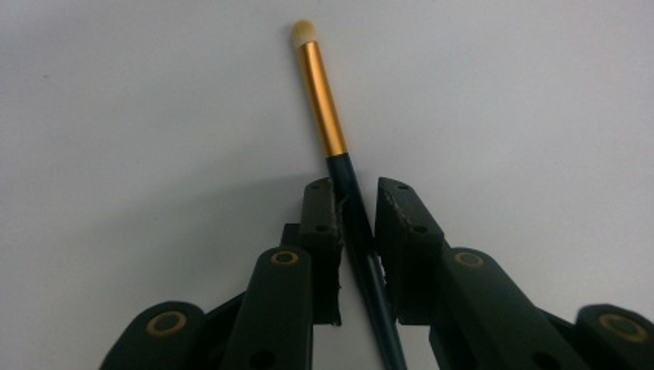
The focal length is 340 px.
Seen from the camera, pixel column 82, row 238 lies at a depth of 106 millimetres.
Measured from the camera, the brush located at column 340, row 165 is 107 millimetres away.
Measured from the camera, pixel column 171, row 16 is 107 millimetres away.
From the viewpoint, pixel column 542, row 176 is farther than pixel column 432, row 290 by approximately 50 millimetres.
